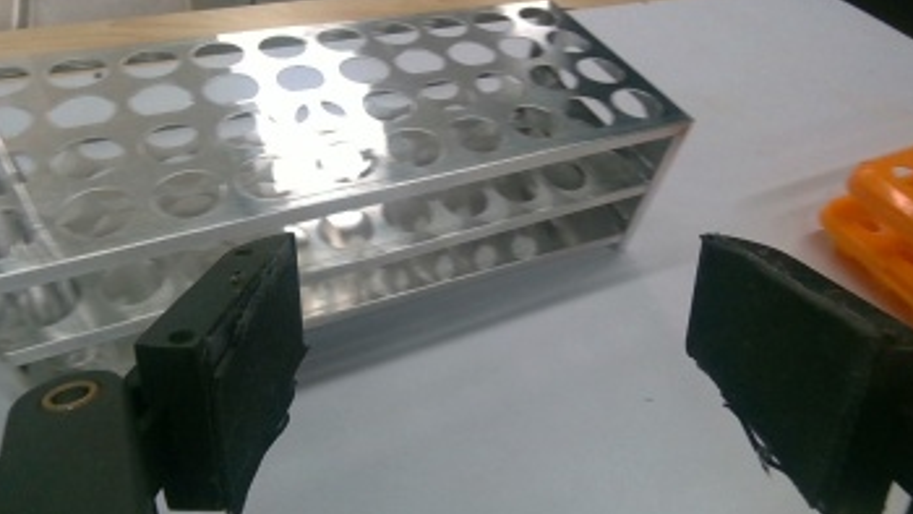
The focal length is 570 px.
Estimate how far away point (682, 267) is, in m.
0.265
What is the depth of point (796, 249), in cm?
28.1
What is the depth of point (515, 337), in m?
0.229
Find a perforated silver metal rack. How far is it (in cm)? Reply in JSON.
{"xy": [452, 142], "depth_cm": 18.9}
